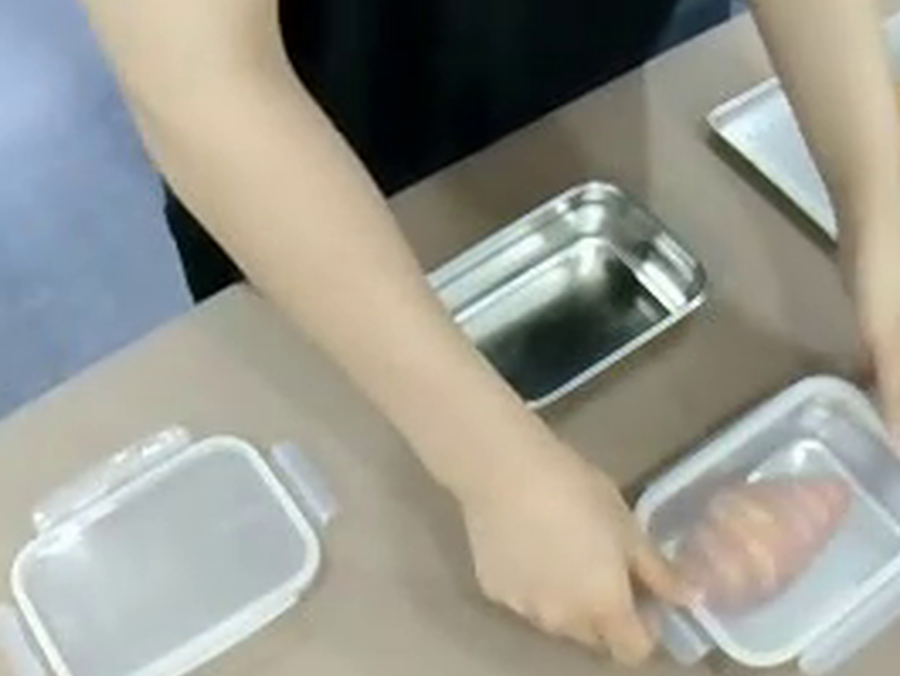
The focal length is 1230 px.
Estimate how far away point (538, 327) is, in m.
0.86
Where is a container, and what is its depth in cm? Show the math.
Location: (181, 545)
Edge pixels: (5, 655), (311, 466)
Span in pixels = sqrt((311 - 5)**2 + (655 - 466)**2) = 360 px
Physical span ~ 23.6 cm
Distance = focal length * physical span / span in pixels = 1230 * 23.6 / 360 = 80.6 cm
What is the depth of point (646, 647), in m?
0.70
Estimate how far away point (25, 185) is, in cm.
214.0
